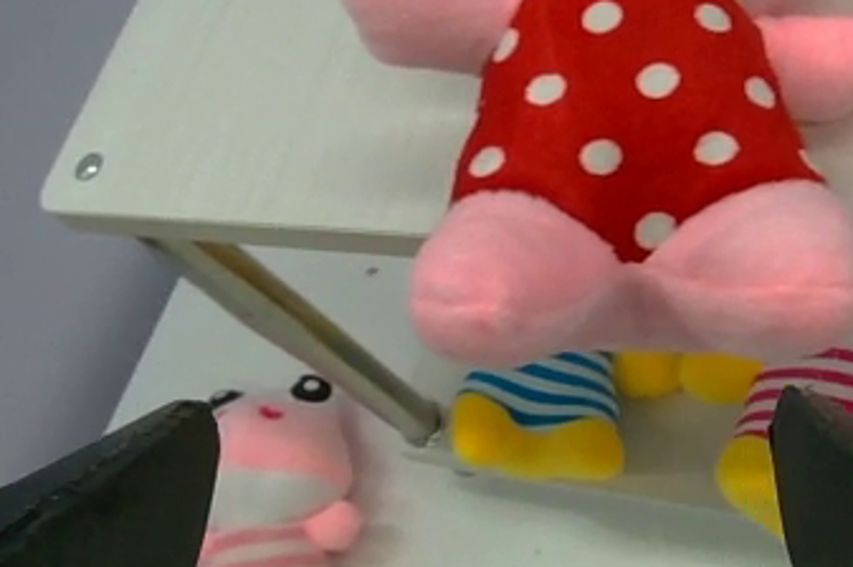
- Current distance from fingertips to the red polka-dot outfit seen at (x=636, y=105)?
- Roughly 83mm.
